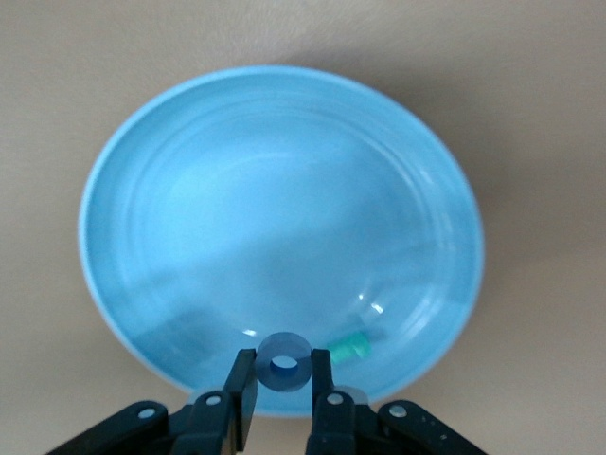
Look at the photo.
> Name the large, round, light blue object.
a plate or shallow bowl
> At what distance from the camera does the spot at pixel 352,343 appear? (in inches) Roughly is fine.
9
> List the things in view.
blue dish, translucent ring, small green object, black gripper, beige surface
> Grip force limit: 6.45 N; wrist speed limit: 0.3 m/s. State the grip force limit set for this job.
6.45 N
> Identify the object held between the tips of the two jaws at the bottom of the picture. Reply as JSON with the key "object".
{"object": "translucent ring"}
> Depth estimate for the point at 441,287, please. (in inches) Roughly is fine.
8
